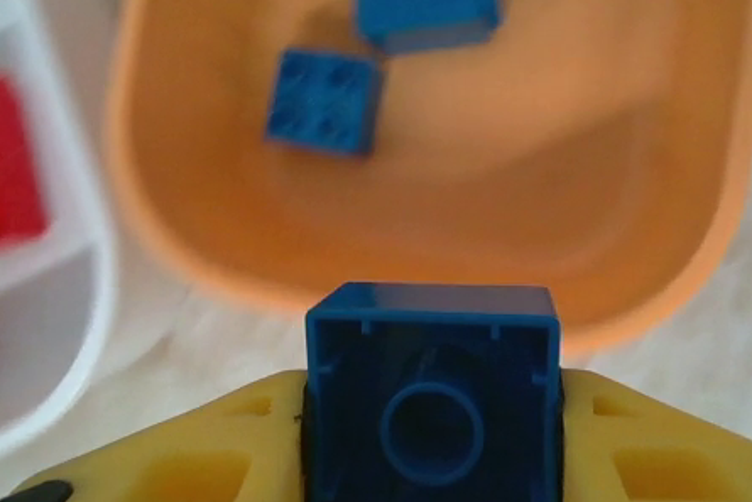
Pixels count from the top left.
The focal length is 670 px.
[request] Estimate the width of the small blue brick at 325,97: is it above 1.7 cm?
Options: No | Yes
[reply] Yes
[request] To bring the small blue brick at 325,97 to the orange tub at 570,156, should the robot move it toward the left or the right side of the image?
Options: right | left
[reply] right
